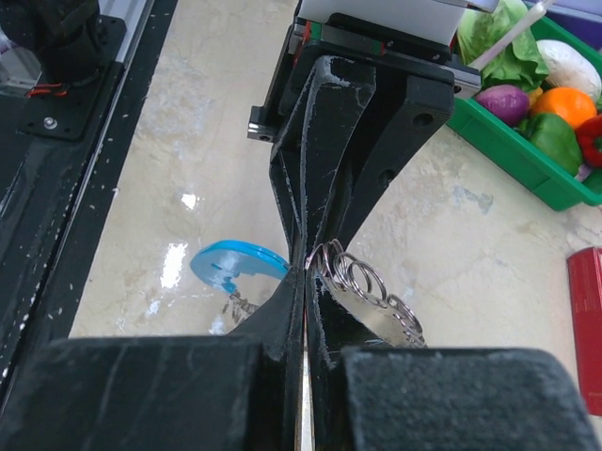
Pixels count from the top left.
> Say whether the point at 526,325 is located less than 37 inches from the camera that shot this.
Yes
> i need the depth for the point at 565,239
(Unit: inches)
19.0 inches
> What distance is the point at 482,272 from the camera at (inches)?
17.6 inches
